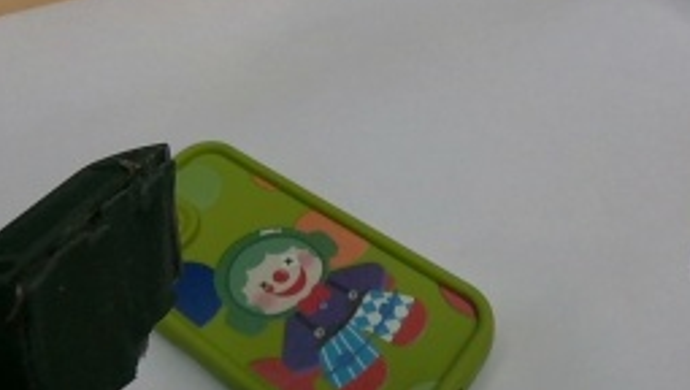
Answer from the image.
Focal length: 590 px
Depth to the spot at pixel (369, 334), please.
19.9 centimeters.
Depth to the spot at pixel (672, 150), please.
26.8 centimeters.
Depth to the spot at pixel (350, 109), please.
29.4 centimeters.
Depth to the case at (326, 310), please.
20.5 centimeters.
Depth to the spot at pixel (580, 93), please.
29.8 centimeters.
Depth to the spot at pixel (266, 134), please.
28.3 centimeters.
